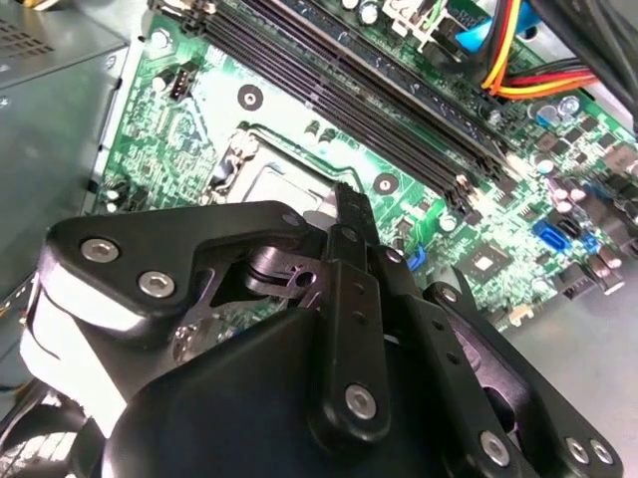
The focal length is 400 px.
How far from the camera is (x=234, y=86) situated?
0.17 meters

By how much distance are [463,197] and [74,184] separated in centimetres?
19.5

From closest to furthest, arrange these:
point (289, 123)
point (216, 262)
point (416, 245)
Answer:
point (216, 262), point (289, 123), point (416, 245)

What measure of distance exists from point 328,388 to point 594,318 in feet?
0.69

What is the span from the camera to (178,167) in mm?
200

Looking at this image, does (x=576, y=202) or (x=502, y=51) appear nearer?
(x=502, y=51)

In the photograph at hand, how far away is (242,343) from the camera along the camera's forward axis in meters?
0.07

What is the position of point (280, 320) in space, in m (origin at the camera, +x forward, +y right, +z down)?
(0.083, -0.008, 0.018)

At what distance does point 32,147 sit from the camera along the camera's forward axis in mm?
148

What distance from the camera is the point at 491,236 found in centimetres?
20.2

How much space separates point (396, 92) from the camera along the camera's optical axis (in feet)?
0.53

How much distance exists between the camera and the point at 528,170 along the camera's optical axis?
0.18 m

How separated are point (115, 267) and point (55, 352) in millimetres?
22

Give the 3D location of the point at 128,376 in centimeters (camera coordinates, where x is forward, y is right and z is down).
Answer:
(6.4, -3.1, 2.3)

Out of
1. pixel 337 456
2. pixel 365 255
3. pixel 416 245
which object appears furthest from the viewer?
pixel 416 245

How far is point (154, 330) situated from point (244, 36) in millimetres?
131

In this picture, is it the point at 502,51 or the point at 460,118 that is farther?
the point at 460,118

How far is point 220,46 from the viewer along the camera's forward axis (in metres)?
0.16

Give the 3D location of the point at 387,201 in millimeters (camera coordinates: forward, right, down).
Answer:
(198, 35, -18)

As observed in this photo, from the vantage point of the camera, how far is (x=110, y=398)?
64 mm

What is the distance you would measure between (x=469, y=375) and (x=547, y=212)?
0.462ft

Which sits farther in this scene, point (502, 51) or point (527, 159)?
point (527, 159)

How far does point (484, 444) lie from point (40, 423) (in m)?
0.20
